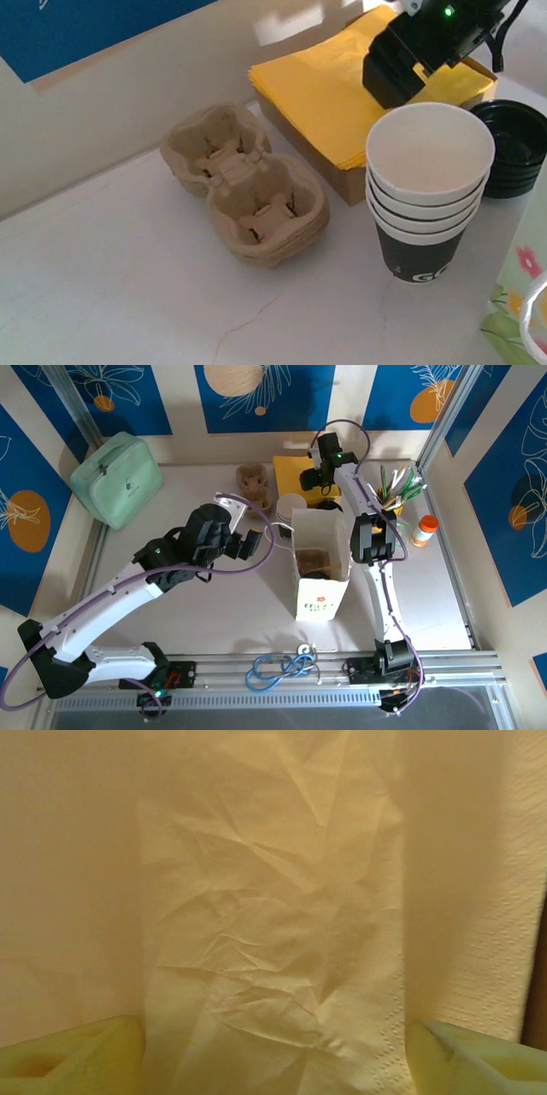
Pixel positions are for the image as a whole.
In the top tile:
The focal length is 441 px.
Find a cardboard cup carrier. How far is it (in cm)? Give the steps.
Pixel: (247, 183)
Edge pixels: (209, 210), (283, 155)
Size in pixels = sqrt((283 - 209)^2 + (210 - 155)^2) = 92 px
Physical size ≈ 9.2 cm
Distance = focal length * physical size / size in pixels = 441 * 9.2 / 92 = 44.1 cm
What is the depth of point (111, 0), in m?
0.459
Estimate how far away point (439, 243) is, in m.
0.340
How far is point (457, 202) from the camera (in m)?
0.297
